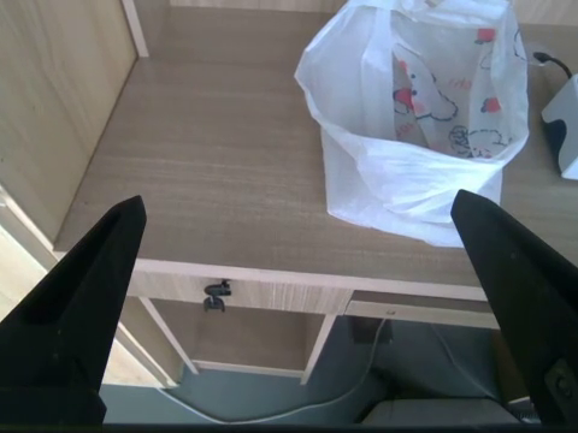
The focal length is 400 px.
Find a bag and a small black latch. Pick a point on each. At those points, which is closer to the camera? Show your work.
Bag: at (411, 73), depth ~ 50.5 cm
Small black latch: at (216, 290), depth ~ 41.8 cm
Comparison: 41.8 < 50.5
Closer to the camera: small black latch
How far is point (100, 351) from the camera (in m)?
0.095
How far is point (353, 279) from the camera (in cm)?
37.6
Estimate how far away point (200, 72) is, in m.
0.541
